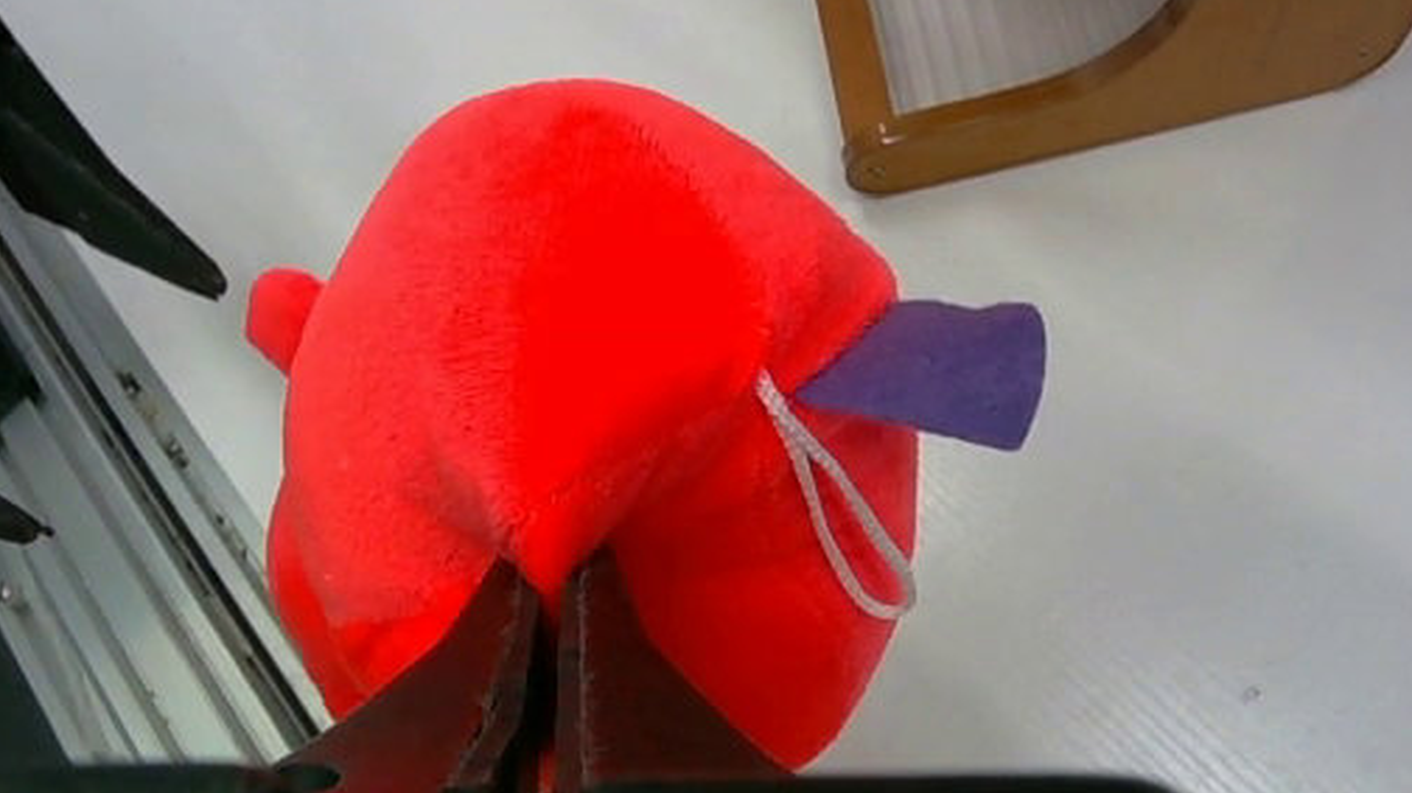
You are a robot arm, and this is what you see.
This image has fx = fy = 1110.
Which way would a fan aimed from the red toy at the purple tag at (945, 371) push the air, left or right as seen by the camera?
Right.
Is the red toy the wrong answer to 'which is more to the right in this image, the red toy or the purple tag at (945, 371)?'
Yes.
